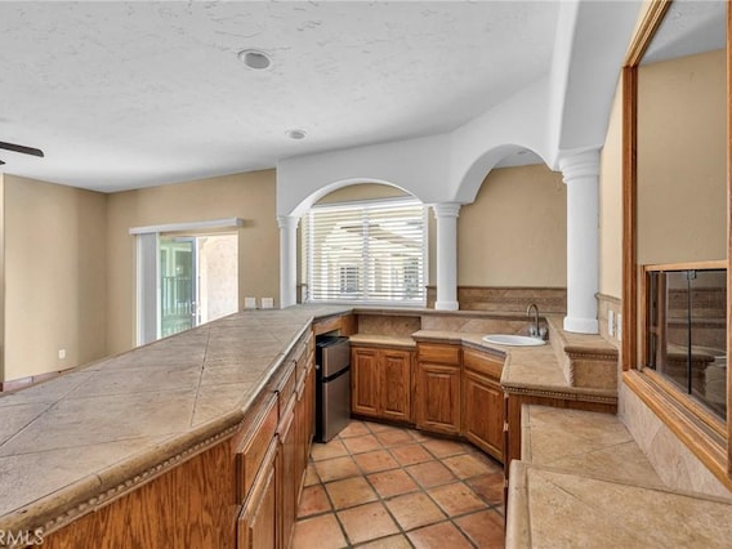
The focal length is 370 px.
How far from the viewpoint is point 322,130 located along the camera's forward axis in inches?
129

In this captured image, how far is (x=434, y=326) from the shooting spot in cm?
349

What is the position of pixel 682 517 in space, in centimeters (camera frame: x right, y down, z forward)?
(55, 42, 64)

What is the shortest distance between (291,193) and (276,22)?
2.19 meters

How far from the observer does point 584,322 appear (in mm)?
2194

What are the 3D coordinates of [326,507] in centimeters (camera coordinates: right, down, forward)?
(-23, 137, 218)

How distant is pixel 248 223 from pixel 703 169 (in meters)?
4.34

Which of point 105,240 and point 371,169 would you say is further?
point 105,240

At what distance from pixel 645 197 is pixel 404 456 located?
227 cm

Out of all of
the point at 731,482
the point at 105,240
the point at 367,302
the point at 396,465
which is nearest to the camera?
the point at 731,482

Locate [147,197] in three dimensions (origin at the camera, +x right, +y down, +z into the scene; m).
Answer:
(-3.11, -1.09, 5.28)

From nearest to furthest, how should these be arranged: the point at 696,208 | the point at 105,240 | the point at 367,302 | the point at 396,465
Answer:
the point at 696,208 → the point at 396,465 → the point at 367,302 → the point at 105,240

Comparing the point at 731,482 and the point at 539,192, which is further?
the point at 539,192

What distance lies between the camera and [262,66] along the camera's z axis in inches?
89.9

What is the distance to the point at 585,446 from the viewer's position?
1413 mm

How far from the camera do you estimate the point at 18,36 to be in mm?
1973

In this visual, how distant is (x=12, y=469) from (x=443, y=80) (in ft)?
8.81

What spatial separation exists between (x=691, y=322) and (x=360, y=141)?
2970 millimetres

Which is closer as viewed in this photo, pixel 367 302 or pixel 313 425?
pixel 313 425

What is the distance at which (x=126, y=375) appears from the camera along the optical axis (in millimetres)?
1232

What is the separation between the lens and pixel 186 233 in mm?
5276

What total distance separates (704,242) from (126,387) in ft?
5.54

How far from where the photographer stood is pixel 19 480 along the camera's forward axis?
611mm
